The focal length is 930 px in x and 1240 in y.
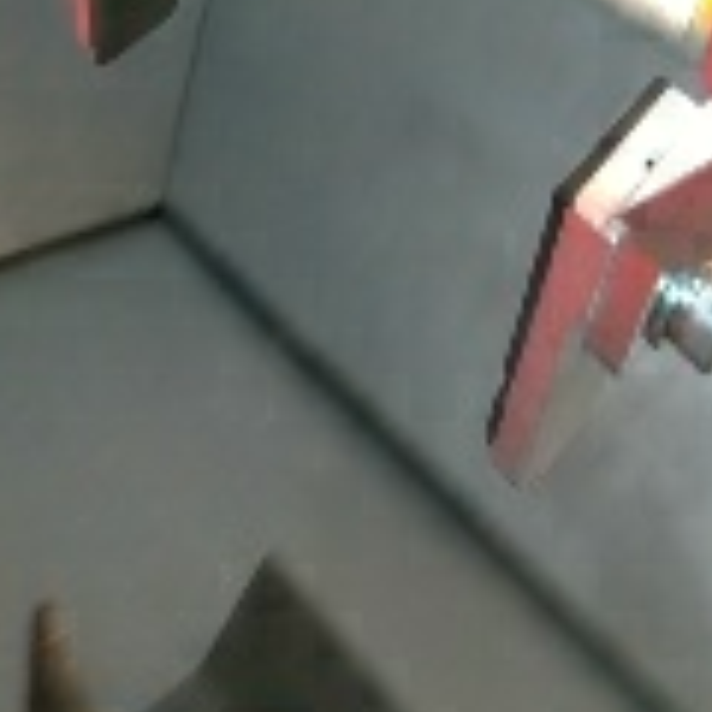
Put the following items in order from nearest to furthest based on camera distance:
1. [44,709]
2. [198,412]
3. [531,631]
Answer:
[44,709], [531,631], [198,412]

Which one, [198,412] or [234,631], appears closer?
[234,631]

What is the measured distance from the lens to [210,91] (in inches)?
20.99

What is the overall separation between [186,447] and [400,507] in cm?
9.9

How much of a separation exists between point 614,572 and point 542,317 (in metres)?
0.309

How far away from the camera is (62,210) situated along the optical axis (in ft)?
1.553

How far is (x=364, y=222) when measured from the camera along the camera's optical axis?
0.482 metres

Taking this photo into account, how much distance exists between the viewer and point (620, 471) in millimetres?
415

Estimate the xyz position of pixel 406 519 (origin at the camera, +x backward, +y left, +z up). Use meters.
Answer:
(-0.425, -0.022, -0.055)

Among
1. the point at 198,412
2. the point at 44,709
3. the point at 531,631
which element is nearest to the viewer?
the point at 44,709

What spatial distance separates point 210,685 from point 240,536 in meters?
0.069

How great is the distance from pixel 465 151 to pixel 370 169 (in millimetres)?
49

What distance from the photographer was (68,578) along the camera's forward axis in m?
0.343

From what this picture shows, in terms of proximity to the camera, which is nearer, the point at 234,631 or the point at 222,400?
the point at 234,631

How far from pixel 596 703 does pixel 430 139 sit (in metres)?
0.222

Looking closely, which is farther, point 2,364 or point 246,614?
point 2,364

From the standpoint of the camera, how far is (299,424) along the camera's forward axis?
1.465 feet

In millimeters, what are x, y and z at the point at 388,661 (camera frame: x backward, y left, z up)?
(-367, -12, -90)

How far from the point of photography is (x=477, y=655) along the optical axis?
0.383 m

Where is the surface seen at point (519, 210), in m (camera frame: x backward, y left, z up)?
(-0.462, -0.077, 0.053)

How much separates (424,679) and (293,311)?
6.64 inches

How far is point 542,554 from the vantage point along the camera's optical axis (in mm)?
412

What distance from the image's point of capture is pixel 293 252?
488mm
